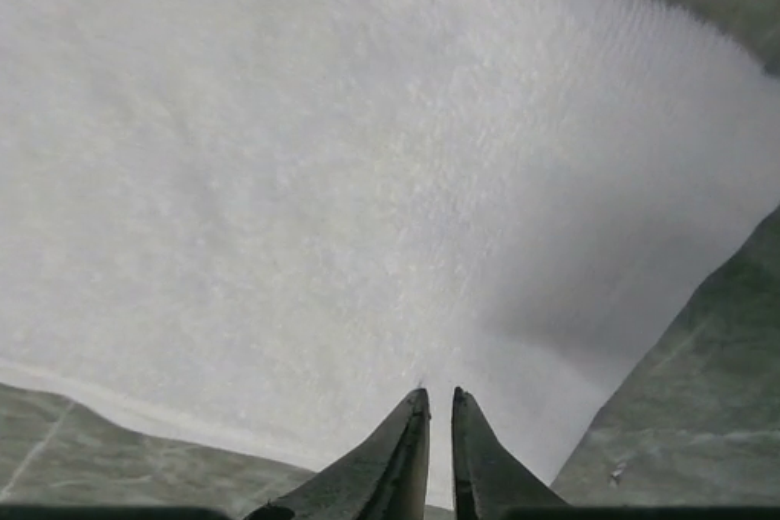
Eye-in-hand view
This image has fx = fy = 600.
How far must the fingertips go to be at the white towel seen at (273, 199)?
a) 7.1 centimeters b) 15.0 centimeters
a)
